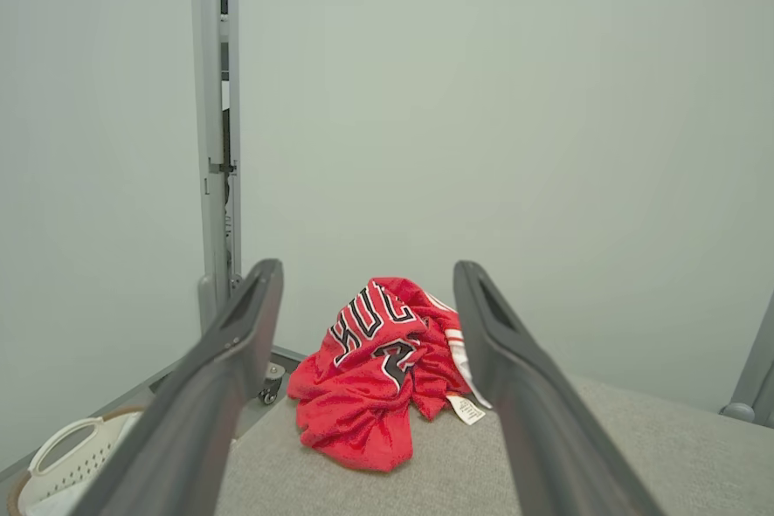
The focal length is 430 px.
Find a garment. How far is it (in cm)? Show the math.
Location: (383, 366)
Edges: (324, 335), (431, 418)
Size in pixels = √((431 − 324)² + (418 − 335)²) = 135 px
Actual size ≈ 13.3 cm
Depth = focal length × actual size / size in pixels = 430 × 13.3 / 135 = 42.4 cm
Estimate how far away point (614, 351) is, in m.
0.704
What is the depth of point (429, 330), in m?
0.426
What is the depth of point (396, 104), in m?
0.750
